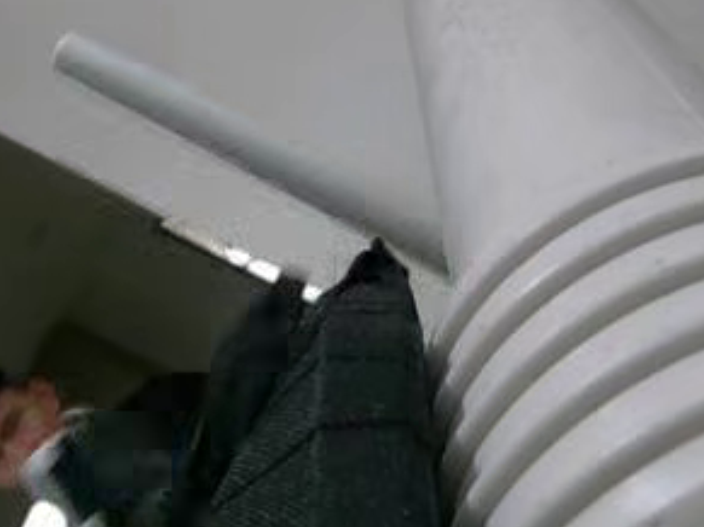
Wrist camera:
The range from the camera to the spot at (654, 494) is 65 millimeters.
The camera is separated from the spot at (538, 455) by 72 millimeters.
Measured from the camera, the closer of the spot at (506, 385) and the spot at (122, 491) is the spot at (506, 385).
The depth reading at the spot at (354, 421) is 73 millimeters.
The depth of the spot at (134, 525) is 349 millimeters.
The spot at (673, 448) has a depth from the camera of 67 millimeters.
